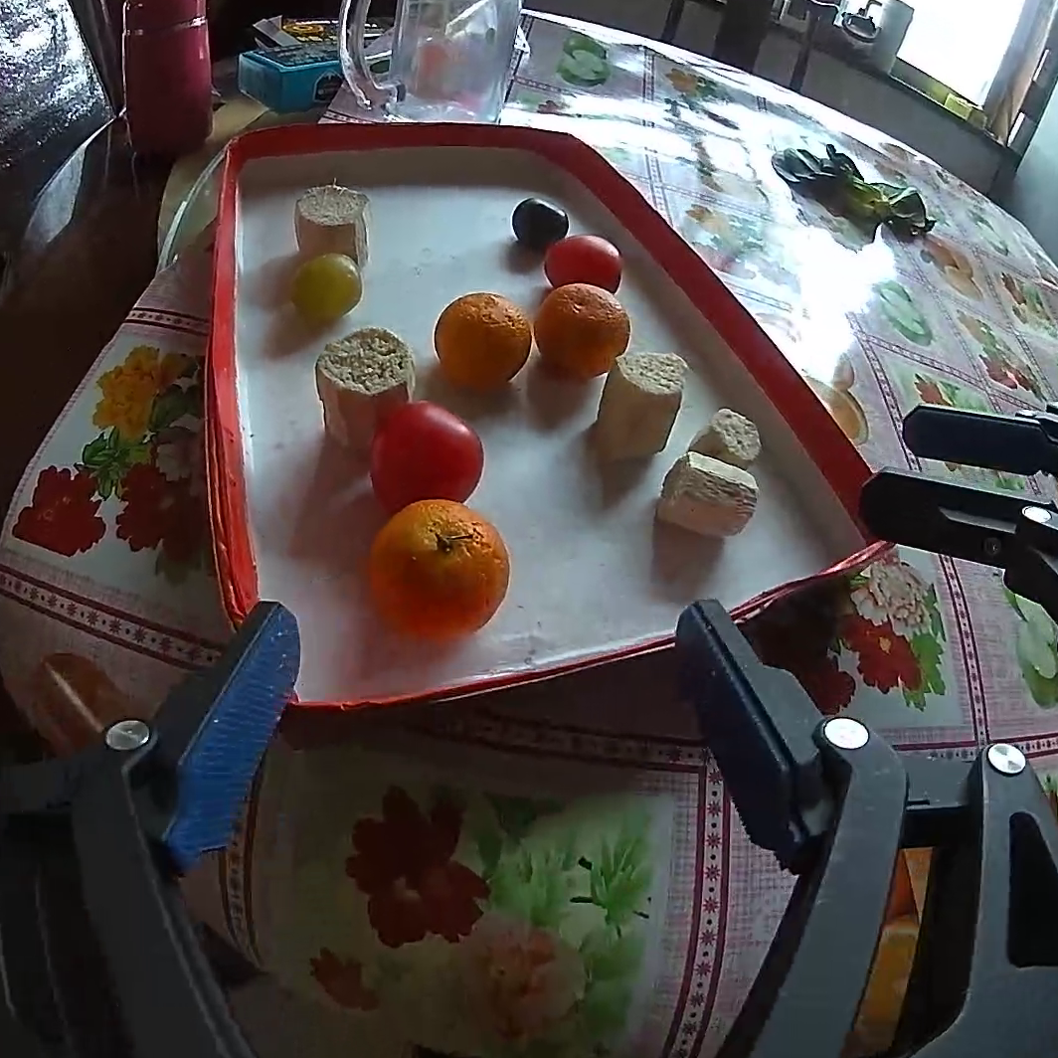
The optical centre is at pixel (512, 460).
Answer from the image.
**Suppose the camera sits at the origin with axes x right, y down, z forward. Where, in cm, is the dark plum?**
2.7, -10.7, 28.0

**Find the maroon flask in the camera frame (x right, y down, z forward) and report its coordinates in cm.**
-23.3, -27.5, 33.9

